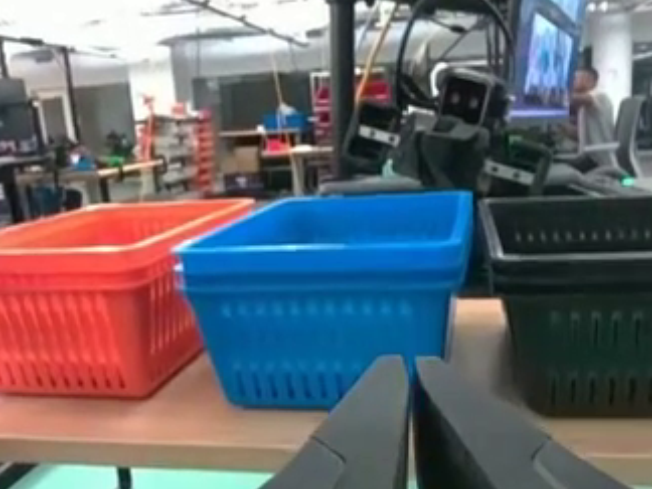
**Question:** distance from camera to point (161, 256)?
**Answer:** 32.4 centimetres

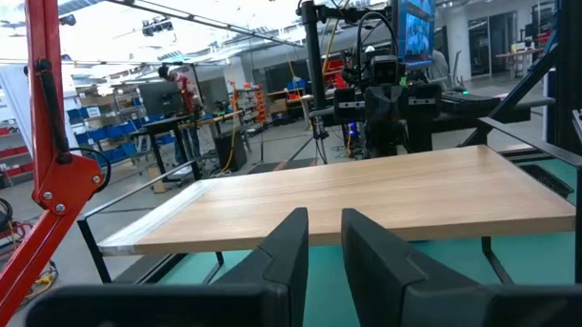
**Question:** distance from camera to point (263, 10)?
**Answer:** 426.8 centimetres

